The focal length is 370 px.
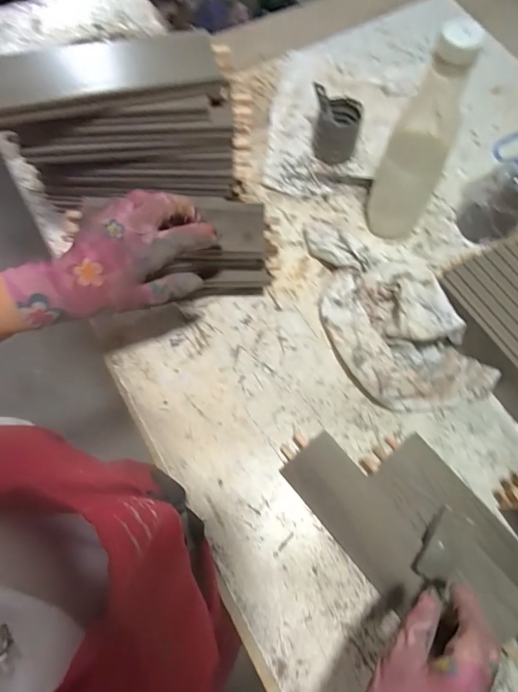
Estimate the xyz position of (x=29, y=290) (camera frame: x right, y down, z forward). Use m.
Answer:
(-0.192, -0.042, 0.343)

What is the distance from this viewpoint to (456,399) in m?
0.431

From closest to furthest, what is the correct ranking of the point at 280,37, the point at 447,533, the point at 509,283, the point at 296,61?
the point at 447,533
the point at 509,283
the point at 296,61
the point at 280,37

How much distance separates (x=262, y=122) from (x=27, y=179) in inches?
14.58

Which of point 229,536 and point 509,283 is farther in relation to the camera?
point 509,283

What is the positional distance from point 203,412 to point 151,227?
20.6 centimetres

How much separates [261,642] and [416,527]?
0.641 ft

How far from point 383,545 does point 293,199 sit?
478 millimetres

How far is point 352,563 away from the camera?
36.5 centimetres

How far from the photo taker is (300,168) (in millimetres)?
602

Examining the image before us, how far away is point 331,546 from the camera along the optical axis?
1.225 feet

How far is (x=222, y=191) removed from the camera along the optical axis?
45.7 centimetres

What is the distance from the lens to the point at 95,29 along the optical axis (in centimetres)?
61.2

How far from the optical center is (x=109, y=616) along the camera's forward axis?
17.7 cm

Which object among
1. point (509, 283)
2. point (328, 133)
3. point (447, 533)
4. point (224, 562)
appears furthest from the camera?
point (328, 133)

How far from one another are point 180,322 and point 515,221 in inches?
18.35

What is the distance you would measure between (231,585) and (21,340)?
1504 mm

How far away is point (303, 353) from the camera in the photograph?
0.473 m

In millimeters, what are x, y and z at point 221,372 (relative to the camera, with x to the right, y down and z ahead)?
(-44, 37, 465)

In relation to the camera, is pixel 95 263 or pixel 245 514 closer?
pixel 95 263

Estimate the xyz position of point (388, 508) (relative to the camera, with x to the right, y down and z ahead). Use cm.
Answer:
(13.7, 17.4, 36.5)

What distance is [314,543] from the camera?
1.234 feet

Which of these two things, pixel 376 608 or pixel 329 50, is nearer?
pixel 376 608
